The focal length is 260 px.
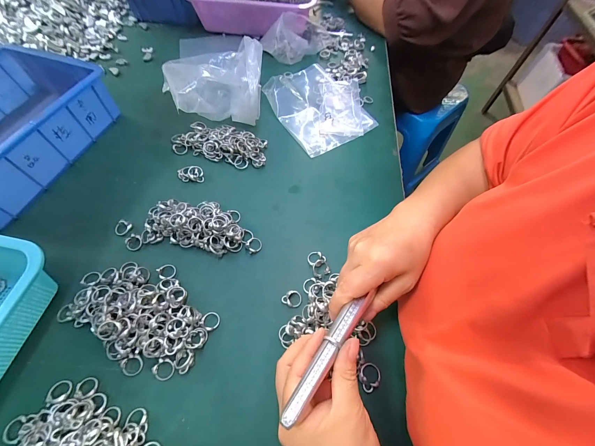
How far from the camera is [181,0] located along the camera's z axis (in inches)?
23.93

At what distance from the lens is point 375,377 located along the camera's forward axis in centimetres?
28.9

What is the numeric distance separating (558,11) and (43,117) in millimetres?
1787

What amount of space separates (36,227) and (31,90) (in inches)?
12.65

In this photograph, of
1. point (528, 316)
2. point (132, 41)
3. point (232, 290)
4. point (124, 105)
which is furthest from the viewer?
point (132, 41)

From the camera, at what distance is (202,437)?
26.0 centimetres

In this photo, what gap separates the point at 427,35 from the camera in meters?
0.581

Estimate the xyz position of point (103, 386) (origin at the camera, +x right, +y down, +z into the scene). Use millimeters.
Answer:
(-207, 175, 277)

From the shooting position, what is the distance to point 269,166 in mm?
443

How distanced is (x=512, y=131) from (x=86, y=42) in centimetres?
84.0

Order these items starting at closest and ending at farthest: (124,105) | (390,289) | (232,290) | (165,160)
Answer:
(390,289) → (232,290) → (165,160) → (124,105)

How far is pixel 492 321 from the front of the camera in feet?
0.623

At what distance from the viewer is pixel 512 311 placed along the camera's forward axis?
18.0 cm

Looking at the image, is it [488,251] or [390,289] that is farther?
[390,289]

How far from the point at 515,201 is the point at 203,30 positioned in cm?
77.6

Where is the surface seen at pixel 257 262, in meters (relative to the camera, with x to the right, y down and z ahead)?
(-0.054, 0.053, 0.354)

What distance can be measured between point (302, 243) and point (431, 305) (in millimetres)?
182

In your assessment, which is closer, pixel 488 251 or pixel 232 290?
pixel 488 251

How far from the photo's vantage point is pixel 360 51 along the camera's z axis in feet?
1.936

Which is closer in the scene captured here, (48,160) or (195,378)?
(195,378)

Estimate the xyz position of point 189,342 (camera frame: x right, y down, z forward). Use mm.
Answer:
(-122, 135, 294)

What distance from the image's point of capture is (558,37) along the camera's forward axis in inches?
43.41

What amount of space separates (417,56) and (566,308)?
698 millimetres
